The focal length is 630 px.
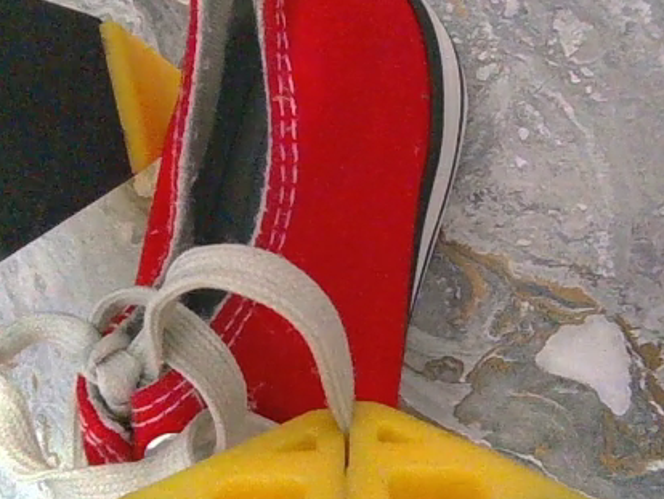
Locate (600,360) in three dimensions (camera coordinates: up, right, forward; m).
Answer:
(-0.025, 0.060, 0.141)

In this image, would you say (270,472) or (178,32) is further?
(178,32)

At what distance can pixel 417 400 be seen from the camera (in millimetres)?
158

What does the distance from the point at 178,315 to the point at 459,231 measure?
0.080 metres

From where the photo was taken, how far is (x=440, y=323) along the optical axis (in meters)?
0.156

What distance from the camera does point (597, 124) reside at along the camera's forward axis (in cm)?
14.1

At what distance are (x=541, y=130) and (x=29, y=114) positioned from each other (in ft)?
0.371

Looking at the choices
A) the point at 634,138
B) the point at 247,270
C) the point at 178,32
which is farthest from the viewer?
the point at 178,32

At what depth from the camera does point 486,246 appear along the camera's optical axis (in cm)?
15.2

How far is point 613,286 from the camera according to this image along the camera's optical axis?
140 millimetres

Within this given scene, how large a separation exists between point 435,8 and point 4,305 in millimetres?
176

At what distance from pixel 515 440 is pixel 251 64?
104 mm

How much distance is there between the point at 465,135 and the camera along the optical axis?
0.505 ft

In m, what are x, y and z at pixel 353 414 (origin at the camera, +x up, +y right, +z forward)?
(-0.023, 0.003, 0.088)

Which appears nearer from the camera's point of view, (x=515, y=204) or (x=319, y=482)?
(x=319, y=482)

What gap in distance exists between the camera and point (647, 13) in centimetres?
13.7

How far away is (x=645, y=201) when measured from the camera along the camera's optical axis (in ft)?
0.450
